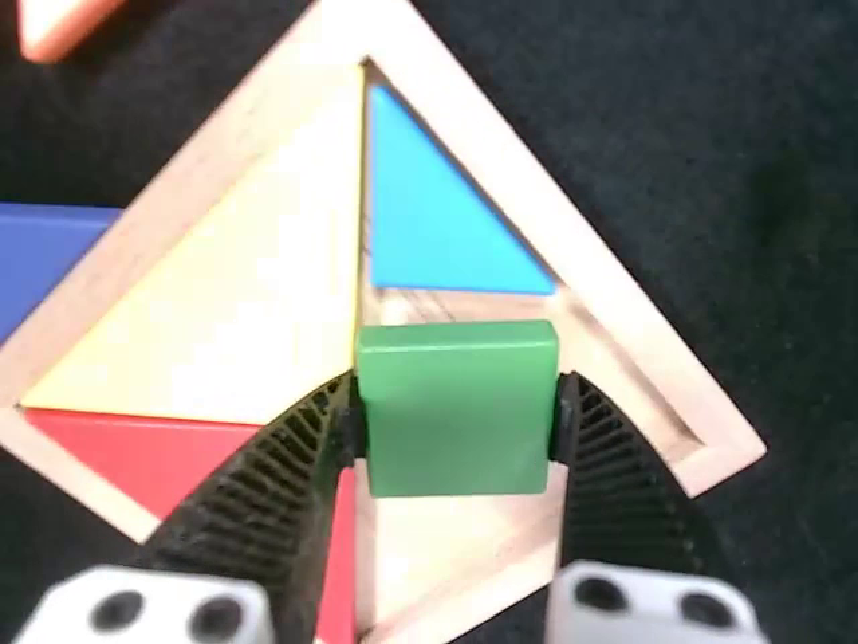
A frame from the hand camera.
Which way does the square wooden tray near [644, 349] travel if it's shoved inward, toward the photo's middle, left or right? left
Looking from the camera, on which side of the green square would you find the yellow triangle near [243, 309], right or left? left
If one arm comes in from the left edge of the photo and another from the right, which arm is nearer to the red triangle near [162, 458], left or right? left
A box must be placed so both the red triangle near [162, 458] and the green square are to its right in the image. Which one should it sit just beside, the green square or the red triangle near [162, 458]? the red triangle
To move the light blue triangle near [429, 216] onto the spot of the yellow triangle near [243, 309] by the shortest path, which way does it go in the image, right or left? left
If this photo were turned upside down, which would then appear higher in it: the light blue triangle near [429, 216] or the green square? the green square
